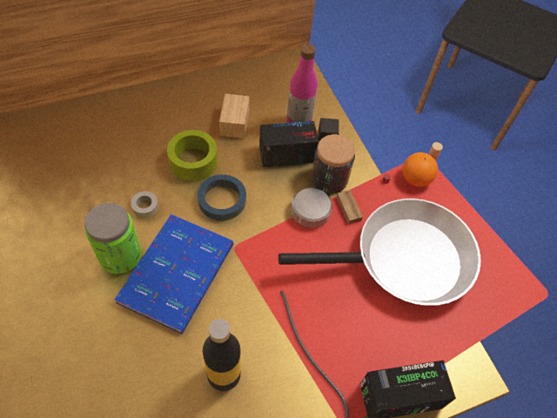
**Question:** What's the range from the camera to the bottle located at (222, 356)?
A: 32.9 in
B: 50.3 in
C: 77.1 in
**Answer:** A

**Question:** Measure the straight-line distance from the cube located at (328, 127) to the can located at (312, 207).
A: 8.6 in
B: 2.5 in
C: 16.0 in
D: 4.6 in
**Answer:** A

**Question:** For the log: distance between the block located at (234, 116) and point (200, 300)?
A: 17.2 in
B: 34.6 in
**Answer:** A

**Question:** Is the block located at (234, 116) further back in the scene than point (200, 300)?
A: No
B: Yes
**Answer:** B

**Question:** How far is the bottle located at (222, 356) from point (343, 132)?
A: 26.2 in
B: 13.4 in
**Answer:** A

**Question:** camera to point (343, 132) distance pls
A: 119.9 in
B: 78.5 in
C: 183.0 in
D: 51.4 in
**Answer:** D

**Question:** What distance is there between point (342, 323) and point (479, 380)?
A: 20.4 in
B: 10.5 in
C: 39.6 in
D: 76.6 in
**Answer:** B

